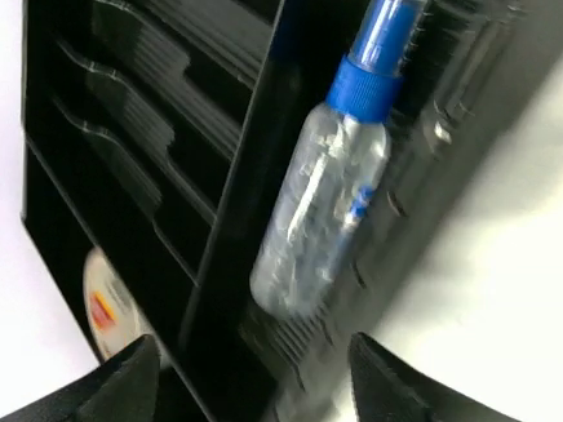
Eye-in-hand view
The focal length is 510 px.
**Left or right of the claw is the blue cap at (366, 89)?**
Right, as far as I can tell.

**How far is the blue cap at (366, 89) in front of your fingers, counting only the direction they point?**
6.8 cm from the fingertips.

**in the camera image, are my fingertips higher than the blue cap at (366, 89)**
No.

